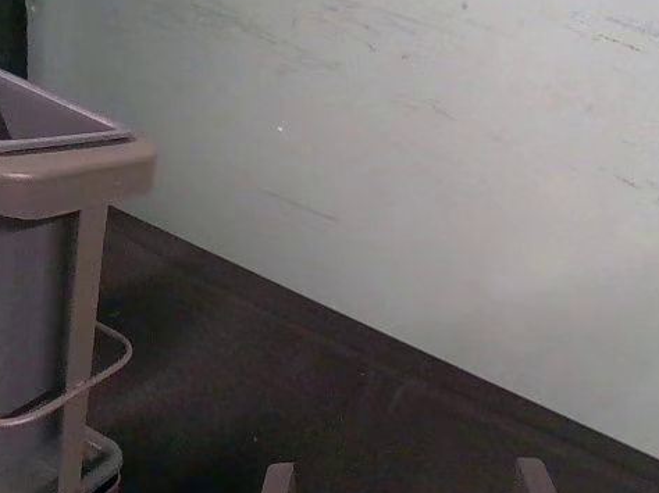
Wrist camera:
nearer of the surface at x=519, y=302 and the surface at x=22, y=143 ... the surface at x=22, y=143
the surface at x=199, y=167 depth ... 80.6 cm
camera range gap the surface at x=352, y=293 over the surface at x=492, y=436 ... 43.6 cm
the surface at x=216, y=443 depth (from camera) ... 28.8 cm
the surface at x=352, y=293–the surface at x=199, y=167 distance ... 28.4 cm
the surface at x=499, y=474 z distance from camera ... 31.6 cm
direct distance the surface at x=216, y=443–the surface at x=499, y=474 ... 16.8 cm
